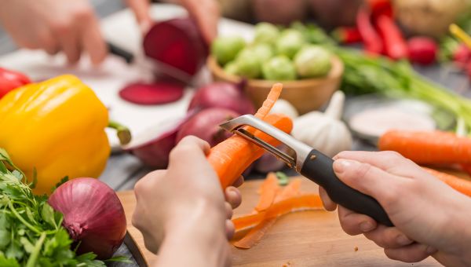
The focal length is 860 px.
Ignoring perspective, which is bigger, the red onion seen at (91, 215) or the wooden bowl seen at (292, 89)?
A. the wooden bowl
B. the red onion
A.

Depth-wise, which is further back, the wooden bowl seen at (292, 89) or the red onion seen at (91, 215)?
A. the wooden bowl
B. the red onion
A.

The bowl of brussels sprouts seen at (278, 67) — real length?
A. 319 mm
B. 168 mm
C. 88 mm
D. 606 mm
B.

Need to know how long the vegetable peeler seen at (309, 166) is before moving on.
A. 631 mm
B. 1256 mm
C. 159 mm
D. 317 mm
C.

